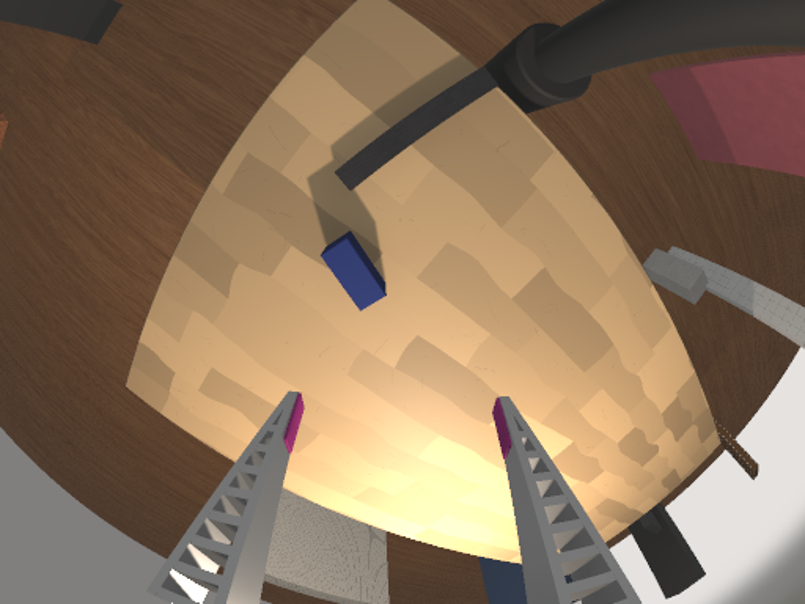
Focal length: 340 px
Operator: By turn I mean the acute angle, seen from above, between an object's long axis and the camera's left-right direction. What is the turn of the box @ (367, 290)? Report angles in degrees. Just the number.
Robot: 59
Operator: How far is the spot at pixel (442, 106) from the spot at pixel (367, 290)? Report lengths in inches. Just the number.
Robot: 7
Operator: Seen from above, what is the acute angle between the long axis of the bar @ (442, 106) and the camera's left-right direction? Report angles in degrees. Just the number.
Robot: 38
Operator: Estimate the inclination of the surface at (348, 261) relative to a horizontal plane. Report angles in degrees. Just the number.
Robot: 0
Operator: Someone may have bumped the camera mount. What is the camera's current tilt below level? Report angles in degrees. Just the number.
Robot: 67
